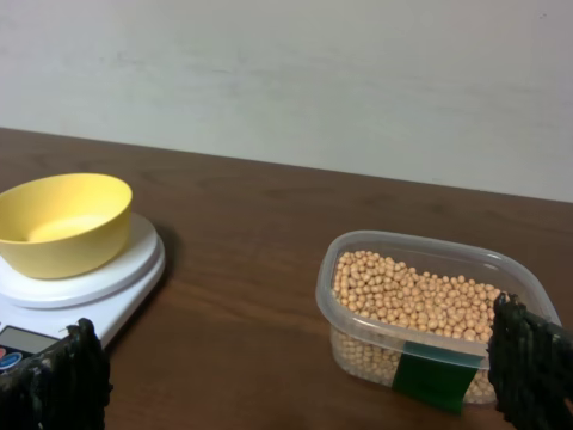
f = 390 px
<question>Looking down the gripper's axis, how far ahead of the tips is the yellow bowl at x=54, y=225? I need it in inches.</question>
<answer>10.3 inches</answer>
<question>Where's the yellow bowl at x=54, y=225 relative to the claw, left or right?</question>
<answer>left</answer>
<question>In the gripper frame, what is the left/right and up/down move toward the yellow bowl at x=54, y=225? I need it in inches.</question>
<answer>left: 8.9 inches and down: 3.7 inches</answer>
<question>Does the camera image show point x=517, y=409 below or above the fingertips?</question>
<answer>below</answer>
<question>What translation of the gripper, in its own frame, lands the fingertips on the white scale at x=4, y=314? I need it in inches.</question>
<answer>left: 8.7 inches, down: 4.9 inches and forward: 6.5 inches</answer>
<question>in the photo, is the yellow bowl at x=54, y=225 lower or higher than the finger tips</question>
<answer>higher</answer>
